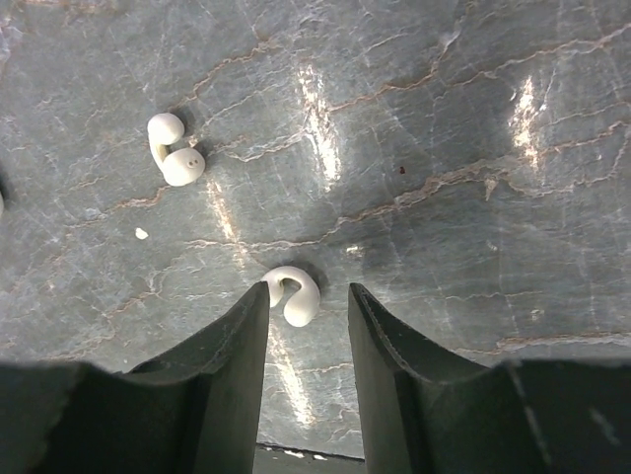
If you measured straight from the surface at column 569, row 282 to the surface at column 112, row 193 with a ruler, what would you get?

~194mm

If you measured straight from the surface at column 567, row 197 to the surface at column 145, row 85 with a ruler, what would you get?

~155mm

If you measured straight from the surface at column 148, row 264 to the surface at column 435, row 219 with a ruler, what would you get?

~144mm

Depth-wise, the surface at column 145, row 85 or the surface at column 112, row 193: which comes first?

The surface at column 145, row 85

